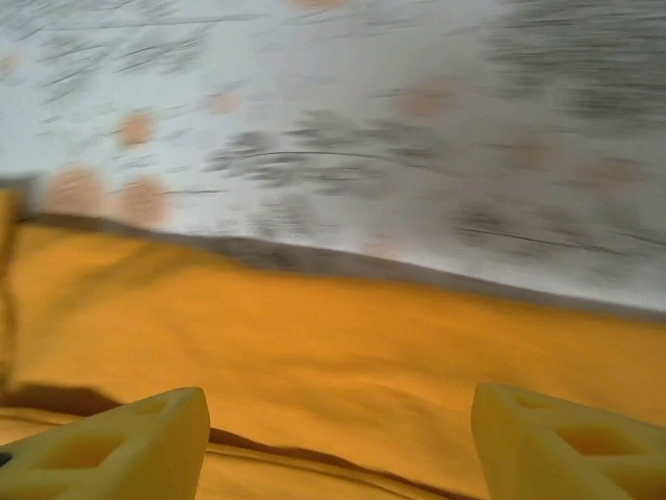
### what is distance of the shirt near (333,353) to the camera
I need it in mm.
169 mm

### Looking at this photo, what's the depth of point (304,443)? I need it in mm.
170 mm

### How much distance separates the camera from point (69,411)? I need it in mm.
192 mm

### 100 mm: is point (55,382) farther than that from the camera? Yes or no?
yes

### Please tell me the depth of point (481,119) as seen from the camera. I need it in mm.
160 mm

